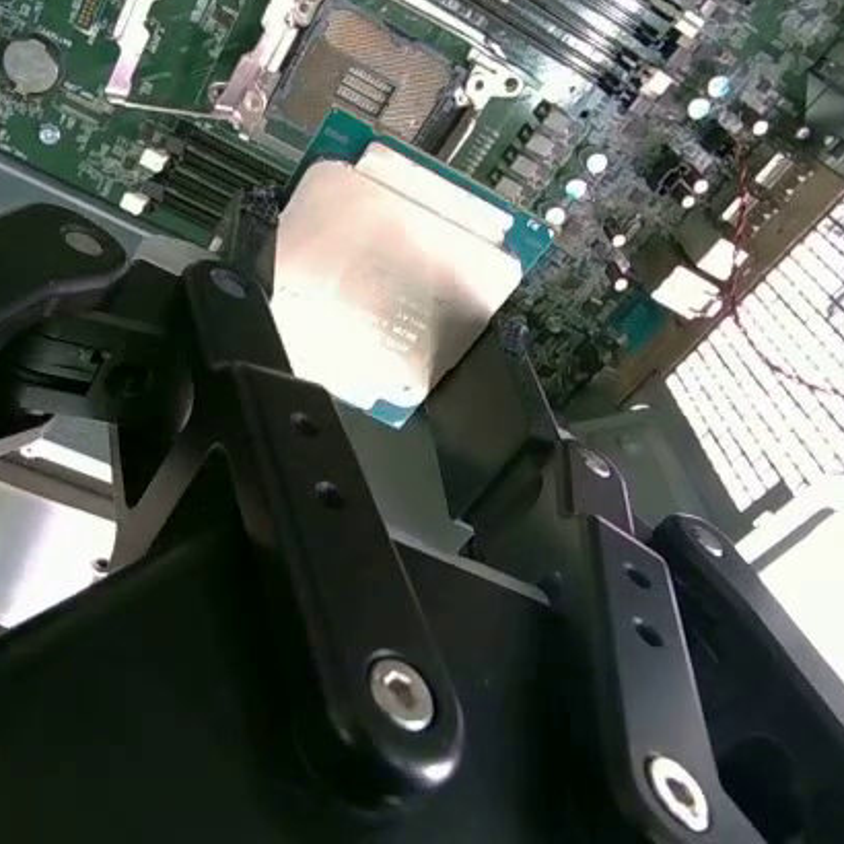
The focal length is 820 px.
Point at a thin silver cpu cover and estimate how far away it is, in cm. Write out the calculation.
Pixel: (396, 272)
Endpoints: (281, 226), (477, 335)
Size in the image = sqrt((477 - 281)^2 + (335 - 226)^2) = 224 px
Real size ≈ 4.2 cm
Distance = focal length * real size / size in the image = 820 * 4.2 / 224 = 15.4 cm
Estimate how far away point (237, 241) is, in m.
0.137
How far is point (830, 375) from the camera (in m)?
0.266
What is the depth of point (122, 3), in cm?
29.1
